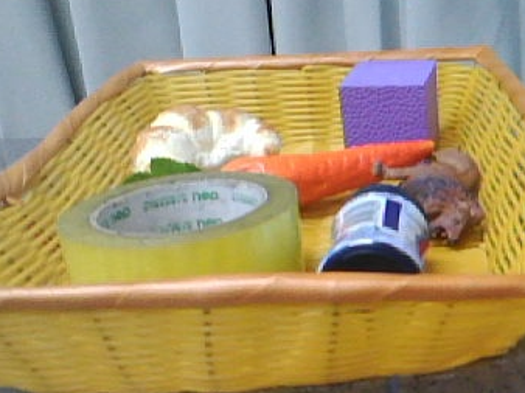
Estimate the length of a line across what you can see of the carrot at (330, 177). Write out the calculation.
Real size ≈ 2.7 cm
Opposite edges: (327, 151), (332, 194)
Size in pixels = √((332 − 327)² + (194 − 151)²) = 43 px
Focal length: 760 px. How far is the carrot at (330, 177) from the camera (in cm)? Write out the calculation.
Distance from the camera = focal length × real size / size in pixels = 760 × 2.7 / 43 = 47.7 cm
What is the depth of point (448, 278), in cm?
26.0
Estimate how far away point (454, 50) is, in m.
0.603
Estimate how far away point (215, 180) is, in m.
0.399
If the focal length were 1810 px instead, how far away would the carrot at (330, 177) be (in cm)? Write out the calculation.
Distance from the camera = focal length × real size / size in pixels = 1810 × 2.7 / 43 = 113.7 cm
